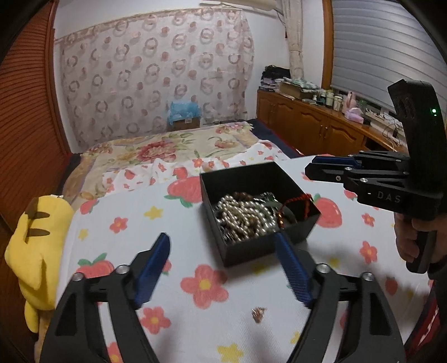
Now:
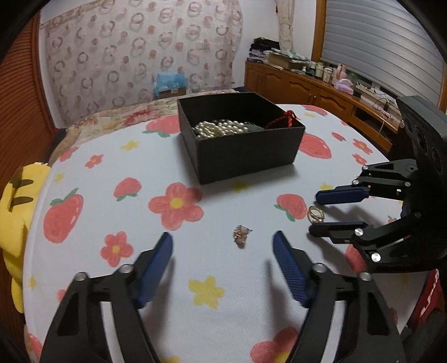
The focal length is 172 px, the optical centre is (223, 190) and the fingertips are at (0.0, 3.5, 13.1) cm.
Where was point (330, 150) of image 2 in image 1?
[341, 215]
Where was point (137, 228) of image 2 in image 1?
[172, 305]
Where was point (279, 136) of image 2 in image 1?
[296, 226]
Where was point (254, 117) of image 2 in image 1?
[273, 185]
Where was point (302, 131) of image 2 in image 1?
[317, 219]
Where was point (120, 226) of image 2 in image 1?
[156, 301]
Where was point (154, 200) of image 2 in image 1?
[185, 281]
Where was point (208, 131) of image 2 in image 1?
[231, 214]
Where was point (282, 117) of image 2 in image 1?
[300, 198]
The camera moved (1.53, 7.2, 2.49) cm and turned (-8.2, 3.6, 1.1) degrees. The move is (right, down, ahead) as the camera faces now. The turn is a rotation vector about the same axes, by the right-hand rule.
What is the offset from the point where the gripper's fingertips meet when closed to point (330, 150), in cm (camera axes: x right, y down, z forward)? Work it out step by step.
Match in image 1: (341, 215)
Lens distortion: too large to triangulate
Depth by eye ≈ 25.1 cm
Right of the camera ≈ 18.7 cm
Down from the camera ≈ -7.0 cm
From the fingertips = (right, down, depth) − fingertips = (18.7, -7.0, 25.1) − (0.0, 3.5, 13.1) = (18.7, -10.5, 12.0) cm
Would closing now pinch that exact spot? no
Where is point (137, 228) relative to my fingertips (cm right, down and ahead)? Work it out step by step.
Match in image 1: (172, 305)
Lens distortion: too large to triangulate
Depth by eye ≈ 14.5 cm
Right of the camera ≈ -8.1 cm
Down from the camera ≈ 3.6 cm
From the fingertips = (right, down, depth) − fingertips = (-8.1, 3.6, 14.5) − (0.0, 3.5, 13.1) = (-8.1, 0.1, 1.4) cm
Would closing now pinch that exact spot? no
